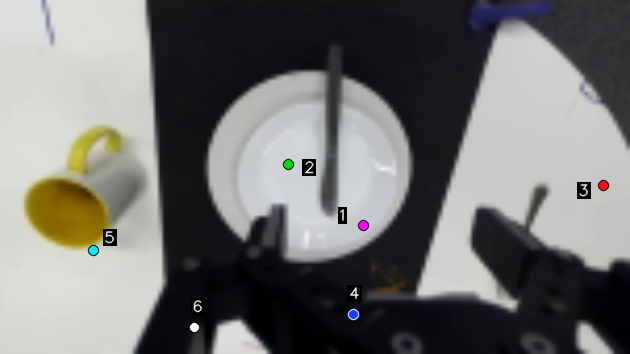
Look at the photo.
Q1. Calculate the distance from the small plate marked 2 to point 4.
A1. 349 millimeters

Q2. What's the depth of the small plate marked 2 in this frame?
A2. 428 millimeters

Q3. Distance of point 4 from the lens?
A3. 85 millimeters

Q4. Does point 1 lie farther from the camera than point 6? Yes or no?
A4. yes

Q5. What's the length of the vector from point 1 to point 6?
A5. 380 millimeters

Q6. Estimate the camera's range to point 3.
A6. 476 millimeters

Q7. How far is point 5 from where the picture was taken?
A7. 481 millimeters

